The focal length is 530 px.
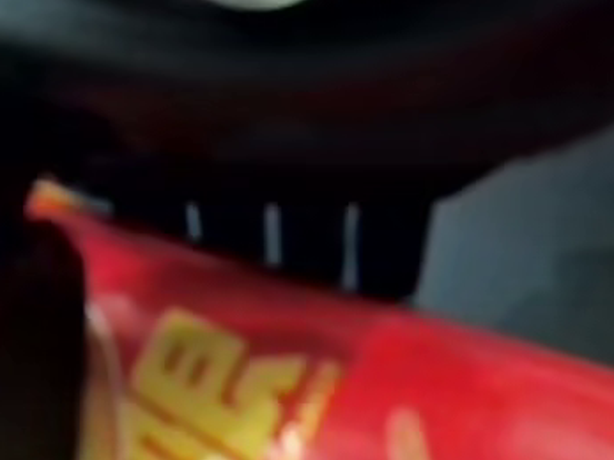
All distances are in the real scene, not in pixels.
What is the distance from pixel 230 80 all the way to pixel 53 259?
3.4 cm

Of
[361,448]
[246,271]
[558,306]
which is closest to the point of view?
[361,448]

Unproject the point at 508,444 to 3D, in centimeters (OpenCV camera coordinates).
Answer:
(2.6, 2.8, 6.5)

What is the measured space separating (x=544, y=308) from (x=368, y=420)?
0.795 feet

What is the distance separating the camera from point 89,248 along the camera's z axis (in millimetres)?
98

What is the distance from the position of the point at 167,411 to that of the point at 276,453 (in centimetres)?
1.8

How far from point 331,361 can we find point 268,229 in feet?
0.132

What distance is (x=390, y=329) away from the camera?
79 millimetres

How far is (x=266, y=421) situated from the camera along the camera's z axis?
0.074m

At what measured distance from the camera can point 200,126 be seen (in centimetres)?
5.6

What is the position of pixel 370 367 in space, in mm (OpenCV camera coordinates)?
(9, 20, 74)

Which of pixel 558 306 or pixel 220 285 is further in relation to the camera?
pixel 558 306

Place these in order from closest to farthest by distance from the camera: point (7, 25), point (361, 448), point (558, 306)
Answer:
1. point (7, 25)
2. point (361, 448)
3. point (558, 306)

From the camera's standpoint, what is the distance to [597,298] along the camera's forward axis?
10.91 inches

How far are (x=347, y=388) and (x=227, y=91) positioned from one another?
0.043m

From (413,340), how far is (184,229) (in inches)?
2.29

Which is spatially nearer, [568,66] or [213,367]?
[568,66]

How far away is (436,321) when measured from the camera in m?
0.081

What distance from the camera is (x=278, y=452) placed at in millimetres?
72

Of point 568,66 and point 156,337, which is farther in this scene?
point 156,337

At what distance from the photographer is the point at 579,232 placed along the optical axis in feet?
0.909

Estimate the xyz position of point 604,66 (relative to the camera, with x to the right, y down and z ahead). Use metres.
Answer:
(0.029, -0.016, 0.055)

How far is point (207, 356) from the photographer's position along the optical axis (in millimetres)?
80
